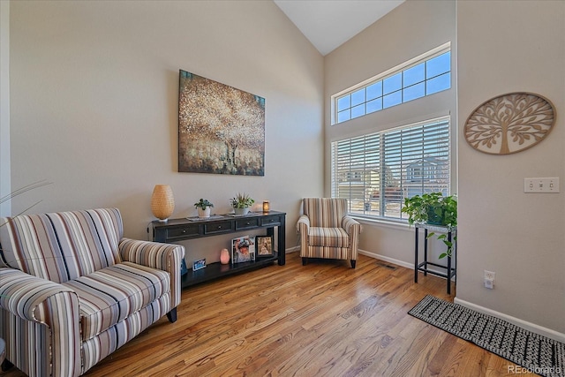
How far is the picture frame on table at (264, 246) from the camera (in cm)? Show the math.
Edges: (264, 235), (264, 257)
Real span ≈ 30.9 cm
Span in pixels = 257 - 235 = 22 px
Focal length ≈ 210 px
Distance from the camera = focal length · real span / span in pixels = 210 · 30.9 / 22 = 295.0 cm
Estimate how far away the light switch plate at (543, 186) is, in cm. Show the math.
Edges: (523, 185), (559, 185)
Real span ≈ 25.8 cm
Span in pixels = 559 - 523 = 36 px
Distance from the camera = focal length · real span / span in pixels = 210 · 25.8 / 36 = 150.5 cm
